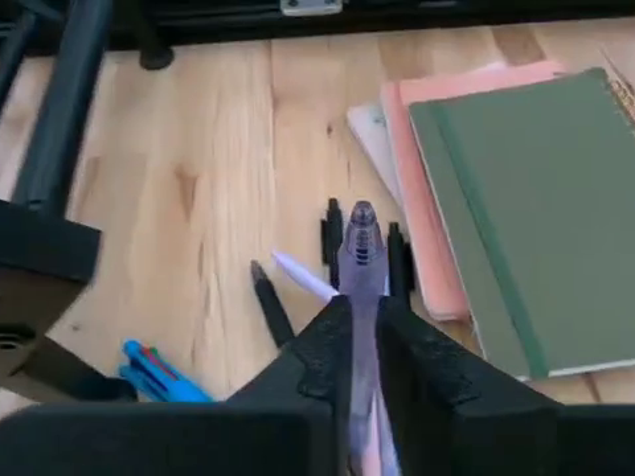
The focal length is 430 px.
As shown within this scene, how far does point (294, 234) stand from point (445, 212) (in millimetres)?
91

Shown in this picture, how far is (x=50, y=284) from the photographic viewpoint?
10.7 cm

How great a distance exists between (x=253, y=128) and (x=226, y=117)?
1.00 inches

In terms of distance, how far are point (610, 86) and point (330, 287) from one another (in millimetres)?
231

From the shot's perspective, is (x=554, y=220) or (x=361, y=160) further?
(x=361, y=160)

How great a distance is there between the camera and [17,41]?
0.999 feet

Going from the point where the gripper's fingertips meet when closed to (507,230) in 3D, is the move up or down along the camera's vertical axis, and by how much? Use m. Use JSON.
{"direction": "up", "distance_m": 0.024}

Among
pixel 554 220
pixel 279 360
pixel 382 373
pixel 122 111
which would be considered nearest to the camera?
pixel 279 360

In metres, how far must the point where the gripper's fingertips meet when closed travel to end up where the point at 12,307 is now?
0.093

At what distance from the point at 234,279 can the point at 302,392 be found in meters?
0.196

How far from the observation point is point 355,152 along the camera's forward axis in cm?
30.1

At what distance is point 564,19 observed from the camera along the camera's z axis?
0.373 m

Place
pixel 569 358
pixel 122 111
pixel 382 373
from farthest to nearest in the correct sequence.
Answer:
pixel 122 111 > pixel 569 358 > pixel 382 373

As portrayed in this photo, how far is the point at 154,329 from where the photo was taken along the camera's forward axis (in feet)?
0.777

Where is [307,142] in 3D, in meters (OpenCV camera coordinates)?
(-0.007, -0.069, 0.308)

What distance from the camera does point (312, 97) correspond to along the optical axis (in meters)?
0.334

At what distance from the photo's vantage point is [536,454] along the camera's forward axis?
0.039 m

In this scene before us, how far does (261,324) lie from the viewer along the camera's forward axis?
23.5 cm

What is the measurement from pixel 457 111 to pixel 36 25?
0.314 metres

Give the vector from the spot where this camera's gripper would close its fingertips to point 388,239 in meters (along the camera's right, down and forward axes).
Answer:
(0.030, -0.019, 0.146)

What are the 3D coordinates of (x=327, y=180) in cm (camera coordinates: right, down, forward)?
(0.7, -3.9, 28.8)

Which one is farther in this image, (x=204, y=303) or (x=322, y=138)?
(x=322, y=138)

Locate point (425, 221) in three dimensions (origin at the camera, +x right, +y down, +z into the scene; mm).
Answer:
(64, -10, 253)

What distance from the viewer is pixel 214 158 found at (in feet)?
0.998

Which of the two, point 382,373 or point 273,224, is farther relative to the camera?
point 273,224

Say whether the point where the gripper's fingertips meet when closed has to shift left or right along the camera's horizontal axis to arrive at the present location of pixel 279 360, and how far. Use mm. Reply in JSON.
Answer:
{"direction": "left", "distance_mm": 19}
